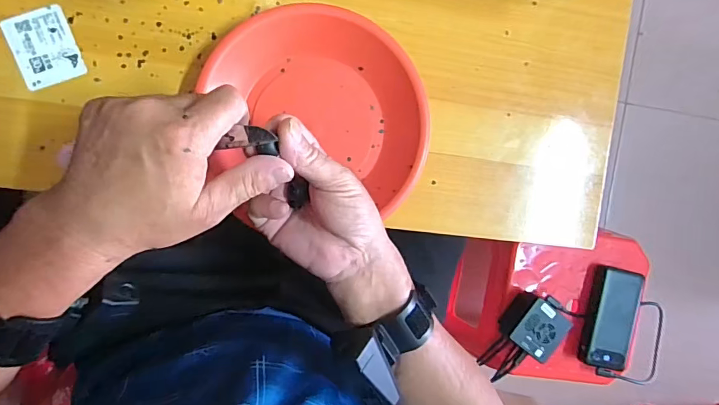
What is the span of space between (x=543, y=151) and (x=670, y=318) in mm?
1034

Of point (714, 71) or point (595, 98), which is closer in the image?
point (595, 98)

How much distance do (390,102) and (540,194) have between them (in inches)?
6.91

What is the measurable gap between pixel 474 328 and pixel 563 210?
372mm

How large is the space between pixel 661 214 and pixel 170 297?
4.086 ft

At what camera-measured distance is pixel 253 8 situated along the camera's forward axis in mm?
388

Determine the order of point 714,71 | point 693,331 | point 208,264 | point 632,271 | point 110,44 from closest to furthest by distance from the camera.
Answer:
point 110,44
point 208,264
point 632,271
point 714,71
point 693,331

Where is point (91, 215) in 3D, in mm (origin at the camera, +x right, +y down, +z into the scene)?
(-155, 8, 254)

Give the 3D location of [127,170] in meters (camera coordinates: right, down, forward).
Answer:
(-0.133, -0.018, 0.252)

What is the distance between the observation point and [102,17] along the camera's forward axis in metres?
0.372

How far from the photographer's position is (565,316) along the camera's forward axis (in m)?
0.653

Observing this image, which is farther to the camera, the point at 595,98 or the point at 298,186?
the point at 595,98

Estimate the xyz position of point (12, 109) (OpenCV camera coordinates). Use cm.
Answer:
(-29.1, -7.8, 36.9)

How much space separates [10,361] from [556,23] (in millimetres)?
503

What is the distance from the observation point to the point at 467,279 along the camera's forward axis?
797 mm

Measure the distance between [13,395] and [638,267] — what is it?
993 millimetres

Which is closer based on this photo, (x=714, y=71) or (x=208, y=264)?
(x=208, y=264)

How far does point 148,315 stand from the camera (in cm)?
43.4

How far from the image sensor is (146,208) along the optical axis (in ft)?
0.846

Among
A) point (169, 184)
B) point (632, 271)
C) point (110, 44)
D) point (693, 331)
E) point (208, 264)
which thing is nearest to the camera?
point (169, 184)

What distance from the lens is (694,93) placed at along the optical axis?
3.439ft

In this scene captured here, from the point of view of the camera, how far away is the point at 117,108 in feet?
0.827

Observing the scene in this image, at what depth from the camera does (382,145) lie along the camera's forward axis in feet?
1.333
